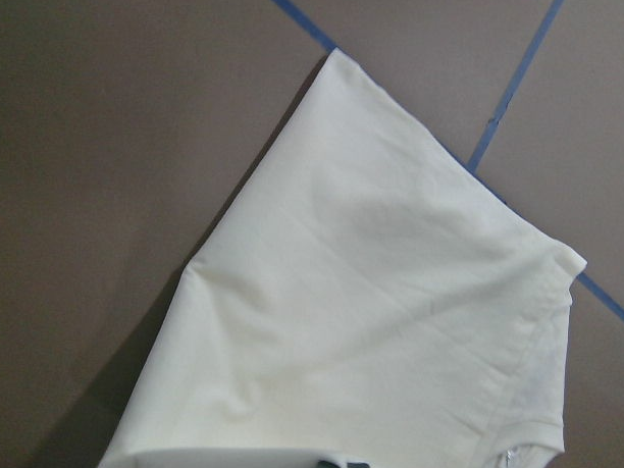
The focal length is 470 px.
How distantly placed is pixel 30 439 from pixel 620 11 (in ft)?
2.113

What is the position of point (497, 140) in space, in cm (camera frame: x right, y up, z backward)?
(16.3, 8.3, -42.0)

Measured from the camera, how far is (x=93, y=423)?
0.274m

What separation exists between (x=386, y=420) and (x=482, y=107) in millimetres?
276

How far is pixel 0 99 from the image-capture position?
27.6cm

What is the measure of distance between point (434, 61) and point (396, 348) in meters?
0.242

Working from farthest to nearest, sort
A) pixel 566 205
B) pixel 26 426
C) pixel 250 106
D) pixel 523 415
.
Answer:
pixel 566 205 → pixel 523 415 → pixel 250 106 → pixel 26 426

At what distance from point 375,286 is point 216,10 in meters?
0.226

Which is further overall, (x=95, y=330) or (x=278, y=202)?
(x=278, y=202)

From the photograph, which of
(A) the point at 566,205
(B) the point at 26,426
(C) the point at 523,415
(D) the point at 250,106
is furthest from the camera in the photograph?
(A) the point at 566,205

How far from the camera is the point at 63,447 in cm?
26.8

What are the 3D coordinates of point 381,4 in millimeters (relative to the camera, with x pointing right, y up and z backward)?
(58, 190, -393)

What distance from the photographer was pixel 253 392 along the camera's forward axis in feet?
0.993

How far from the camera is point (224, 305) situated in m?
0.300

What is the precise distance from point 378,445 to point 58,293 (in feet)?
0.779

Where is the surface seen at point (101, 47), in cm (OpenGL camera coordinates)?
(-13.3, 11.8, -29.9)

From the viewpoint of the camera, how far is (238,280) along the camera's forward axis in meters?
0.304

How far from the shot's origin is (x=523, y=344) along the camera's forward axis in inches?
15.47

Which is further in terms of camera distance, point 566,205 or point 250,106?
point 566,205

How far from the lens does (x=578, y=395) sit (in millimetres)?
412

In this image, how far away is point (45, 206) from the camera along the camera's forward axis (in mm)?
278

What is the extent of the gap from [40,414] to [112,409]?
0.038m

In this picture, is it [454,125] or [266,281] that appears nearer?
[266,281]
